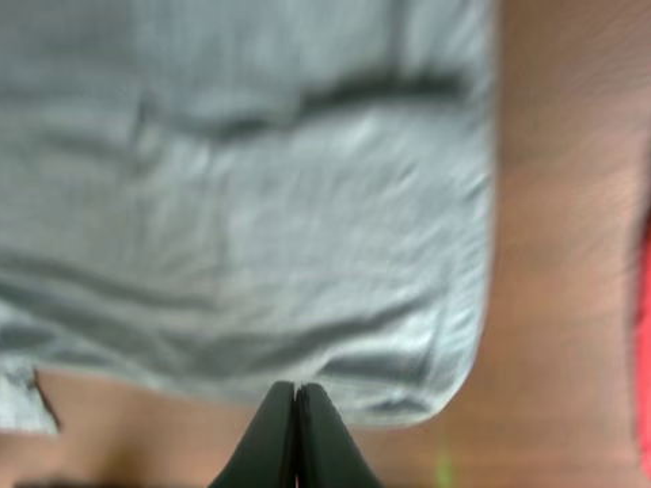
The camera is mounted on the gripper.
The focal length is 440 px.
How far away does the surface at x=275, y=309 sit from the point where this was shot? Use cm.
Answer:
29.2
How far apart, point to point, are the surface at x=492, y=224 and the surface at x=125, y=204? Use cm.
Answer:
21.2
Give me the range from the camera to the surface at x=579, y=339. Use cm.
Answer:
25.2
At what distance from the camera does the surface at x=23, y=130 appear? Use cm.
Answer:
25.0
How far does the camera sit from the surface at x=54, y=286? Use cm.
Answer:
33.6
